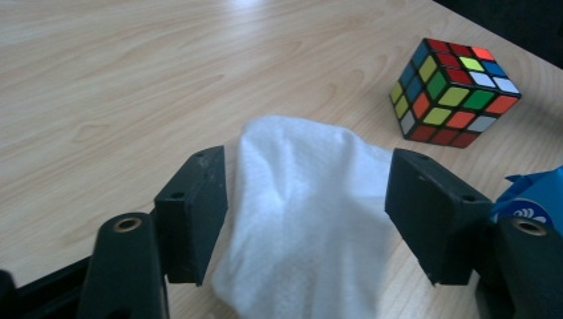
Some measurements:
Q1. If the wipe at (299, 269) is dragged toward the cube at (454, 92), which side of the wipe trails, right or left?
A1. left

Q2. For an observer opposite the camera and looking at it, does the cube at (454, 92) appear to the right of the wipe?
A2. no

